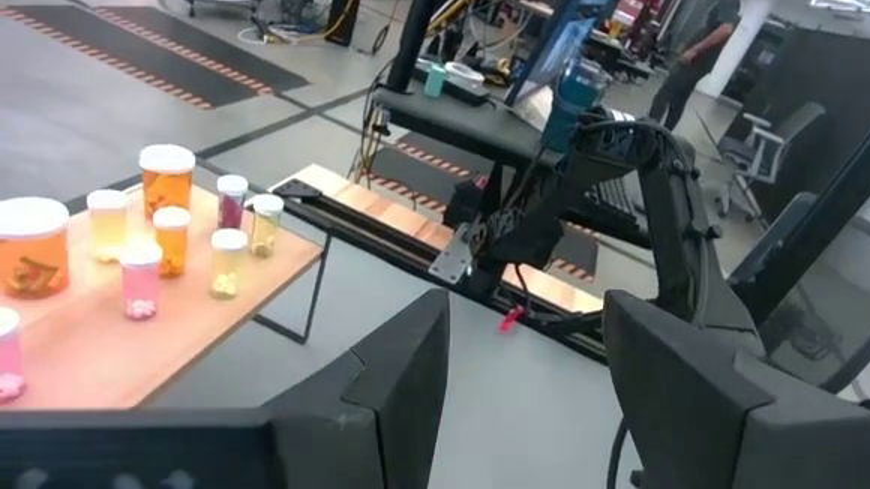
(1) what sideways move puts the gripper in line with the white cap near (35, 218)? I need it in cm. Roughly is fine. Reply in plain English.
Solution: Centering the tool tip on the white cap near (35, 218) calls for a sideways translation of 34cm left.
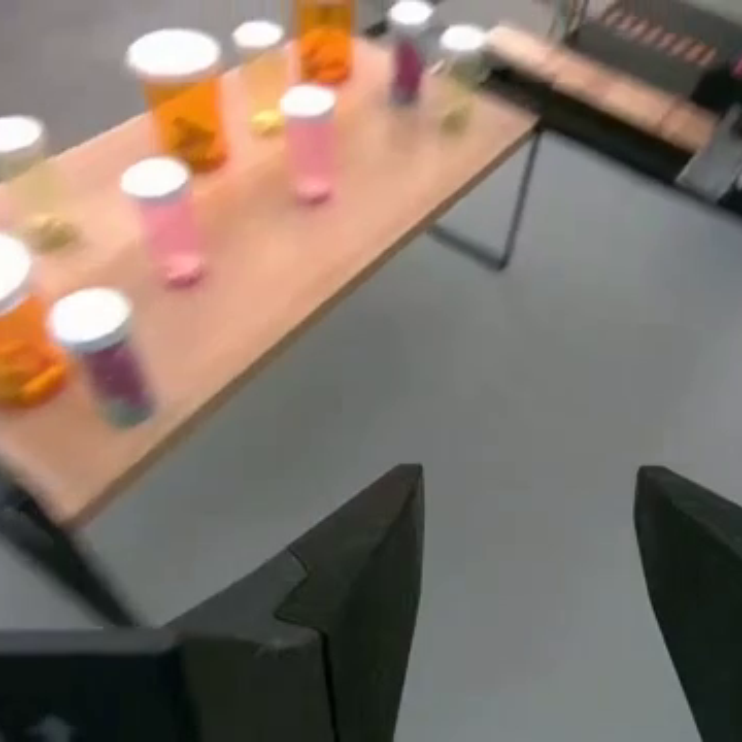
(2) what sideways move puts the gripper in line with the small pink bottle near (157, 178)? I need it in cm. Roughly is fine. Reply in plain English.
Solution: Centering the tool tip on the small pink bottle near (157, 178) calls for a sideways translation of 15cm left.
